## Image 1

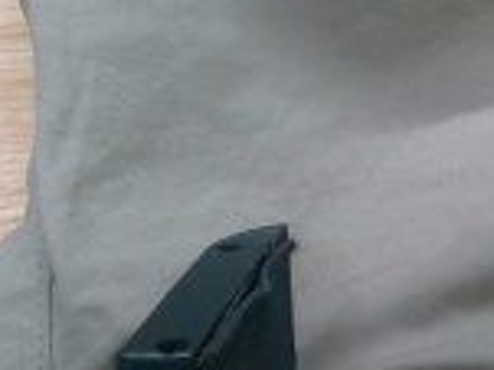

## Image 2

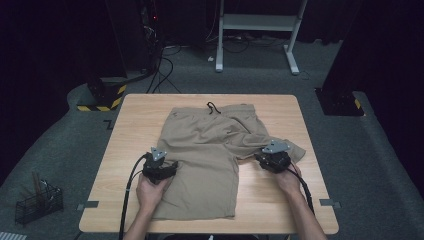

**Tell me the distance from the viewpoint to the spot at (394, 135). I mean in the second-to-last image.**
approximately 115mm

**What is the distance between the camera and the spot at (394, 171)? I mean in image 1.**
approximately 109mm

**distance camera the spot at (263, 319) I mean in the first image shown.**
approximately 84mm

